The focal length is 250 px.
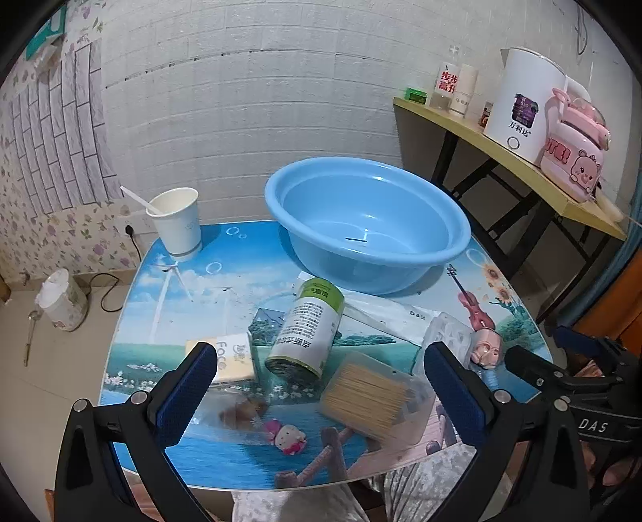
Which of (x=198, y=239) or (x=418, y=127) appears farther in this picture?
(x=418, y=127)

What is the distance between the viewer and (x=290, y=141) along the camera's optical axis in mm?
642

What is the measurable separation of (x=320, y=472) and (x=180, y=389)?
15.2 centimetres

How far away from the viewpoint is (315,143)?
2.167 ft

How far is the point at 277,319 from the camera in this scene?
0.257 meters

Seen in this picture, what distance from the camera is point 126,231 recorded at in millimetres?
715

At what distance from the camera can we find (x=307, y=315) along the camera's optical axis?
207 millimetres

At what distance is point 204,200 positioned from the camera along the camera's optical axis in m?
0.719

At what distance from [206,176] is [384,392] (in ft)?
2.425

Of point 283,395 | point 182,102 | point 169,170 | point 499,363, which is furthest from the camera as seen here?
point 169,170

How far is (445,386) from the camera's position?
0.271ft

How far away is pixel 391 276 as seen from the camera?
0.242m

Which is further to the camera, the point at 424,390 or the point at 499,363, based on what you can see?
the point at 499,363

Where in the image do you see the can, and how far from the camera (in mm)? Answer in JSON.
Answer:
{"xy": [307, 331], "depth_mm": 195}

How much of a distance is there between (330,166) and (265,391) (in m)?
0.325

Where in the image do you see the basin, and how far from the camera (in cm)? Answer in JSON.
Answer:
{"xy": [367, 219], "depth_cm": 39.5}

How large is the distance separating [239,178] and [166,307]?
561 mm

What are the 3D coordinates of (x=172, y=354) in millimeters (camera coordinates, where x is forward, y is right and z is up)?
(210, -151, -84)

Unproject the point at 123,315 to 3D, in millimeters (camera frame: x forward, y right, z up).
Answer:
(231, -243, -53)
